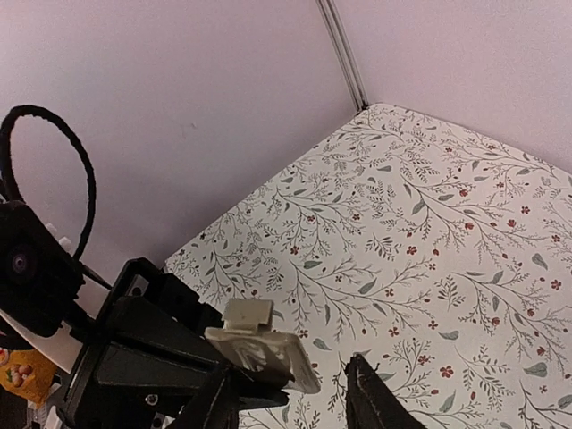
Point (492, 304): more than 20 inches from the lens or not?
No.
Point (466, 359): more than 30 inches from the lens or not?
No.
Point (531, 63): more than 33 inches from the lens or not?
No.
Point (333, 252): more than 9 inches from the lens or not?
Yes.
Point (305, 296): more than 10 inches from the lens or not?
Yes.
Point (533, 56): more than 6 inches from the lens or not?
Yes.
